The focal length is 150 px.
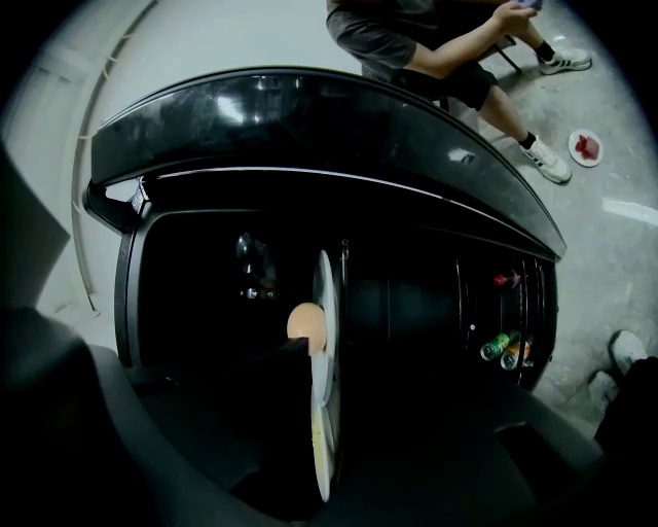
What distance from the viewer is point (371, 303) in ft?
1.310

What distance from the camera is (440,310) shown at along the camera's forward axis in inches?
17.11

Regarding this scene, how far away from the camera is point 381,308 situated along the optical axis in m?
0.402

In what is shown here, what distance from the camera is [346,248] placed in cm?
12.7

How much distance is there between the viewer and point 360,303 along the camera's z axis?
39.5 centimetres

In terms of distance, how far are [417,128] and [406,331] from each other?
1.566 ft

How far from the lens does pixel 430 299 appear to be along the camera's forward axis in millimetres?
434

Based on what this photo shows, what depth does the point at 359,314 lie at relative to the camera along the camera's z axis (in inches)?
15.38

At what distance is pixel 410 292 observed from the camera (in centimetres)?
42.4

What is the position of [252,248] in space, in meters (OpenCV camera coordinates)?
(-0.058, -0.010, 0.110)

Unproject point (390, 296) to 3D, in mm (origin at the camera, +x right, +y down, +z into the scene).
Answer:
(171, 98, 411)

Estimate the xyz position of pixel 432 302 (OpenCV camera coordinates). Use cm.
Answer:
(32.9, 12.8, 43.4)

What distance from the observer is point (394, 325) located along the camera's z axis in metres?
0.401
